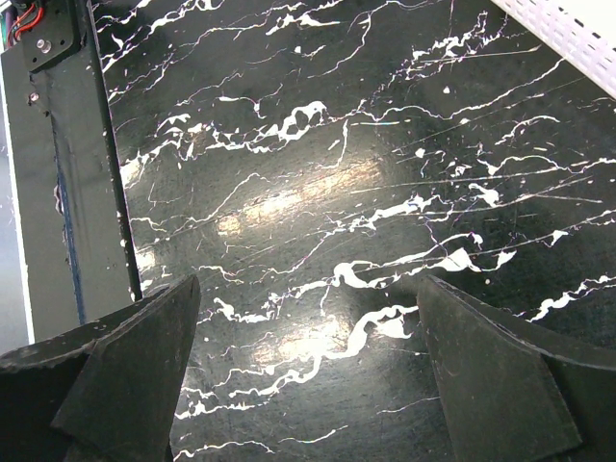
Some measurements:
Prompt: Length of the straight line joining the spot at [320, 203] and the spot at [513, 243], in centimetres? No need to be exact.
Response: Roughly 14 centimetres.

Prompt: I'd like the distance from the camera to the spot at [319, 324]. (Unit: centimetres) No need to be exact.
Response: About 28 centimetres from the camera.

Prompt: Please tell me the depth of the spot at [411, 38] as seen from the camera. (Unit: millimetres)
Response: Roughly 281 millimetres.

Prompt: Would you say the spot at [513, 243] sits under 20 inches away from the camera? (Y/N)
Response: Y

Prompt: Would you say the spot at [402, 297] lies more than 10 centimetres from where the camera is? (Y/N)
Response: Y

